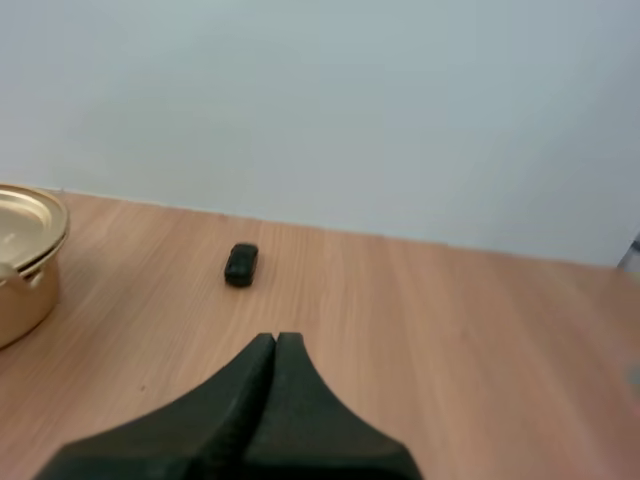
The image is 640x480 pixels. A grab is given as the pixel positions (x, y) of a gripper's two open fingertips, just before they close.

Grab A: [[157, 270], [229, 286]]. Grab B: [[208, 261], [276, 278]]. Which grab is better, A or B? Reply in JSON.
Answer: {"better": "B", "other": "finger_hits_object"}

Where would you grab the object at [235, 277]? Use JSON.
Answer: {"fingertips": [[219, 265], [265, 270]]}

